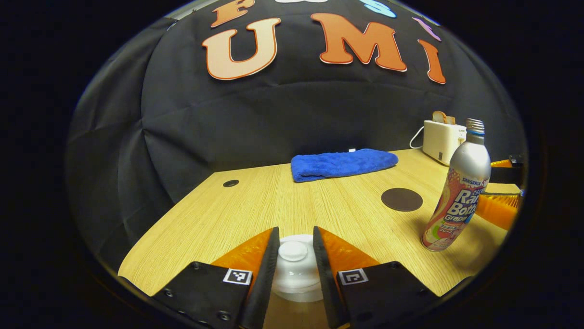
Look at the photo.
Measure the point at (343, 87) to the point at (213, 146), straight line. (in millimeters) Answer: 555 millimeters
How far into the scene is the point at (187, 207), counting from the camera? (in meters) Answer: Its depth is about 0.334 meters.
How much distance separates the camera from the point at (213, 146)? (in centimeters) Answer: 55.7 centimeters.
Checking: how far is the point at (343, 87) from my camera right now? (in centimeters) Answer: I'd estimate 45.9 centimeters.
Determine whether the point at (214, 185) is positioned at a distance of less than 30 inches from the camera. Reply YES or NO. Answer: YES
